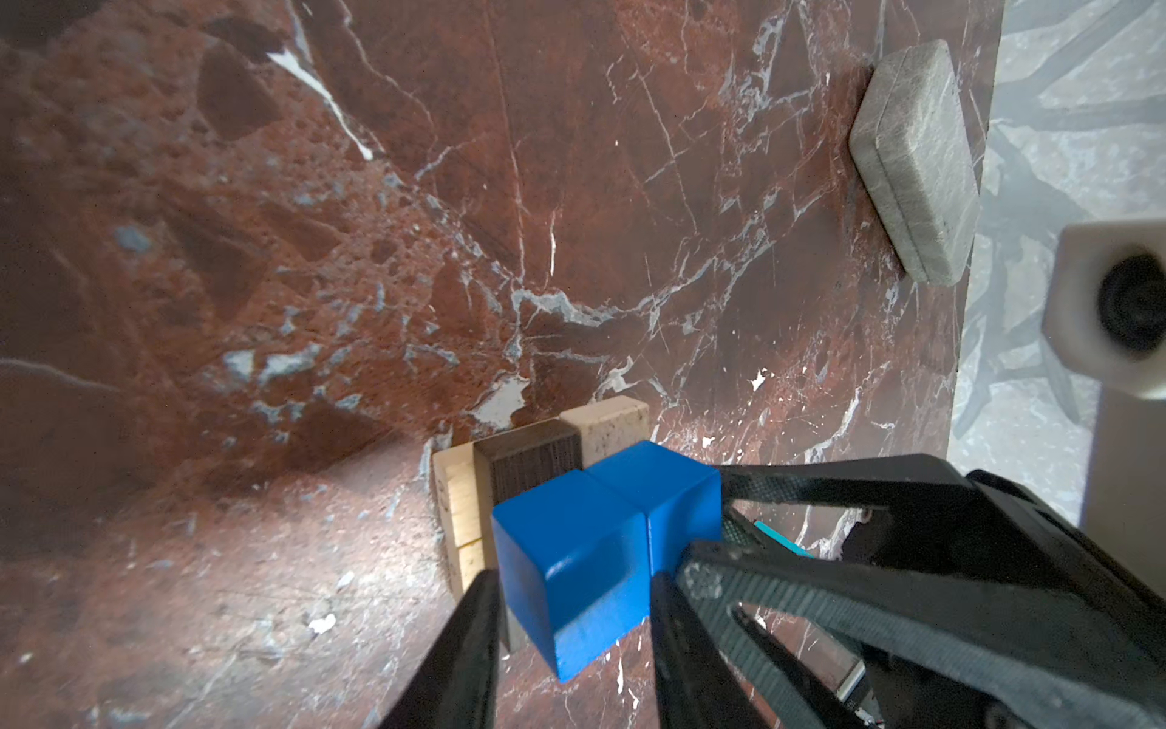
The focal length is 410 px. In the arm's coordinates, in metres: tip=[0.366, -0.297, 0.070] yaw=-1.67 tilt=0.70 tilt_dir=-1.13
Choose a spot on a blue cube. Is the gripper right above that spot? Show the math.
Blue cube: pixel (568, 533)
Going straight down, the gripper lands at: (577, 600)
Gap right in the picture ≈ 0.001 m
Gap up in the picture ≈ 0.012 m
Picture right, in the arm's axes = (cos(yaw), sin(yaw)) = (cos(-1.67), sin(-1.67)) = (-0.099, -0.995)
Picture up, in the arm's axes = (-sin(yaw), cos(yaw)) = (0.995, -0.099)
Move = gap right × picture right + gap up × picture up = 0.001 × (-0.099, -0.995) + 0.012 × (0.995, -0.099) = (0.012, -0.002) m
New position = tip + move = (0.366, -0.297) + (0.012, -0.002) = (0.378, -0.299) m
Distance to move = √(0.012² + (-0.002)²) = 0.012 m
Lined up (within 0.02 m)? 0.012 < 0.02, so yes
